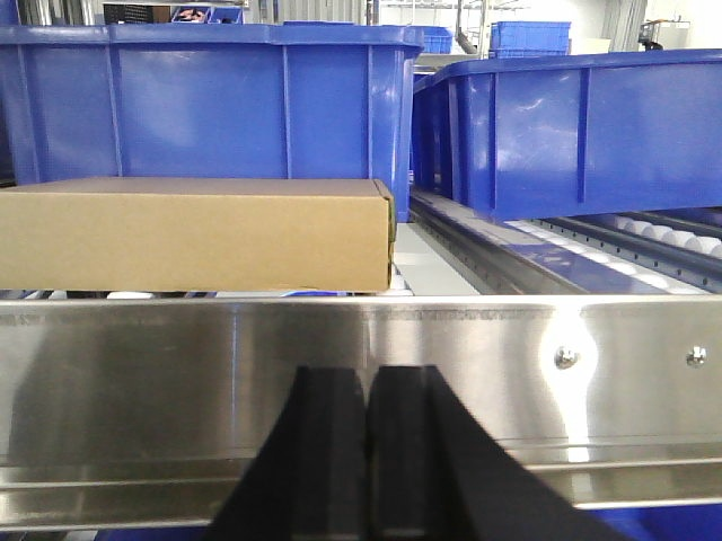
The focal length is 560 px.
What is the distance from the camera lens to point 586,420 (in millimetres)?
249

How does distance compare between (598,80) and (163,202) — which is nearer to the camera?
(163,202)

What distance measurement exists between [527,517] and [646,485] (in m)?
0.24

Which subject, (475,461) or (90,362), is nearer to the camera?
(475,461)

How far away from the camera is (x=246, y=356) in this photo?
234 millimetres

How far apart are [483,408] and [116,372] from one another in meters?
0.15

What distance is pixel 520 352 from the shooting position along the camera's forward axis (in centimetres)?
23.8

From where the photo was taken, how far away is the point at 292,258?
1.022 feet

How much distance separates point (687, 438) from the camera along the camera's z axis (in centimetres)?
25.4

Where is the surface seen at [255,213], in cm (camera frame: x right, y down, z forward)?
(-5.8, -2.1, 30.8)

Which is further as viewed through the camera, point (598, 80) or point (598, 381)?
point (598, 80)

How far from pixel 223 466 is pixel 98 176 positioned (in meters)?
0.30

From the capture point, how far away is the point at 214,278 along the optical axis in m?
0.31

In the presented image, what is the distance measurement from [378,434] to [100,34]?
436mm

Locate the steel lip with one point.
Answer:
(451, 373)

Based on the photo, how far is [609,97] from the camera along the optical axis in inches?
23.62

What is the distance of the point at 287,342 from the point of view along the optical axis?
0.773 ft

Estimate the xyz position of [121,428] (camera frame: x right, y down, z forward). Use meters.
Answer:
(-0.099, 0.073, 0.233)
